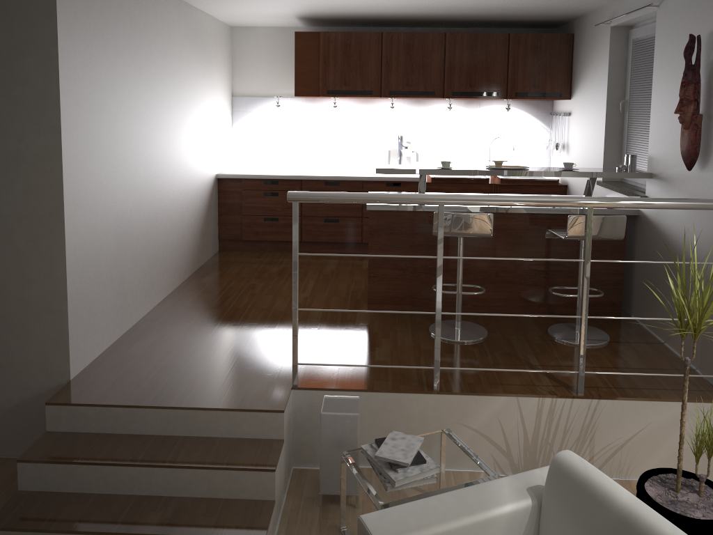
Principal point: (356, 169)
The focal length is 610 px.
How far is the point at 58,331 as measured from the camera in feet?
10.7

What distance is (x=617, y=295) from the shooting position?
442 centimetres

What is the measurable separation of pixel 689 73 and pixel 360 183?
3.30 meters

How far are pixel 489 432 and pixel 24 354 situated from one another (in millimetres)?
2531

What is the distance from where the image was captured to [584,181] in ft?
18.1

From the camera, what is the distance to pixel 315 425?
3.27 metres

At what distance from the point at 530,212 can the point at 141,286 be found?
9.17 ft

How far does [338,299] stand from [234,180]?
2036mm

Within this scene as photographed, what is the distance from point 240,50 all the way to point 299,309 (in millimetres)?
4121

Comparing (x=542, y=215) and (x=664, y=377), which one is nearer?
(x=664, y=377)

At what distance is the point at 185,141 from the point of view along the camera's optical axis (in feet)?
16.9

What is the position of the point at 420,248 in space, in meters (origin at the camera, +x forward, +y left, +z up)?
(4.44, -0.47, -0.57)

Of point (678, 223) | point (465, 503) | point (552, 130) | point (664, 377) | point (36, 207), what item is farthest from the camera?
point (552, 130)

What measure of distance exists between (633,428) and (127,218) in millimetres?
3237

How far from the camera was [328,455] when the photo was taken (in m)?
2.95

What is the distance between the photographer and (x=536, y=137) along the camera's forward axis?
21.7ft

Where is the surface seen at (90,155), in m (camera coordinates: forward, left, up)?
(3.48, 1.52, 0.08)

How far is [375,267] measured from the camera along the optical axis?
447 centimetres

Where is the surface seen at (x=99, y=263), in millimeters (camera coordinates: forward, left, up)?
(3622, 1524, -557)

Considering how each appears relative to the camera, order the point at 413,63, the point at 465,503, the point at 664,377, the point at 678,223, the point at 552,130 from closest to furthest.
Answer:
the point at 465,503 → the point at 664,377 → the point at 678,223 → the point at 413,63 → the point at 552,130

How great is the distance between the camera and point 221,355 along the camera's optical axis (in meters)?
3.65

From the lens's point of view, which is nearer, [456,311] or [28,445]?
[28,445]

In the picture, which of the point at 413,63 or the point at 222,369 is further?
the point at 413,63
